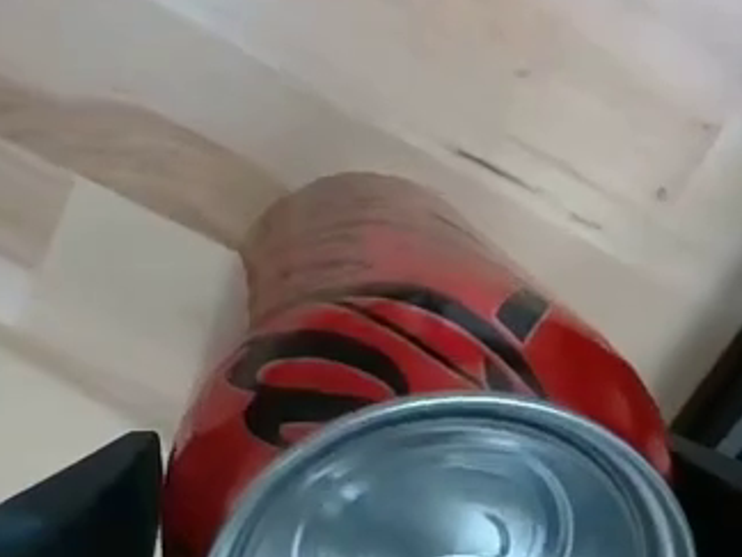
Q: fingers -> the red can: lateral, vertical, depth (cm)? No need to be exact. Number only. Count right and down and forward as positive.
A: (-1, -3, -1)
